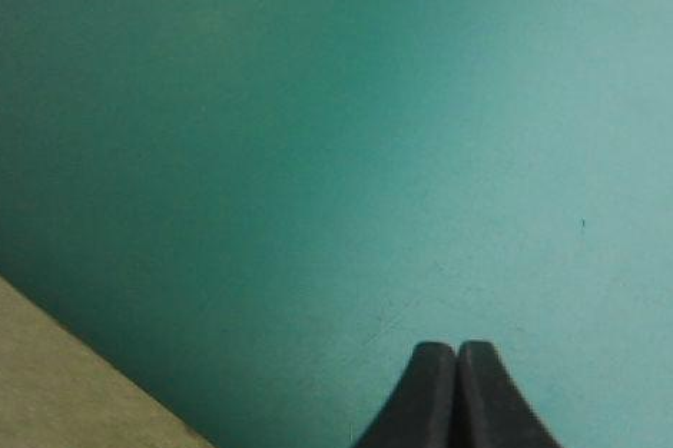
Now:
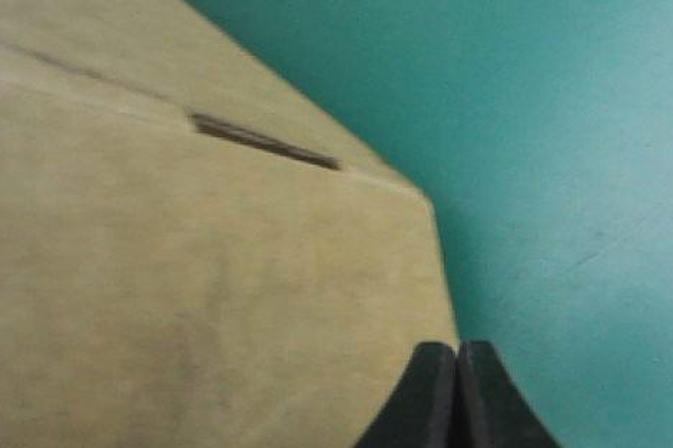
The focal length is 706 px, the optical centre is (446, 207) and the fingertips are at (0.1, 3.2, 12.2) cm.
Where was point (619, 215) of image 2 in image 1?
[392, 302]
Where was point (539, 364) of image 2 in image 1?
[338, 428]
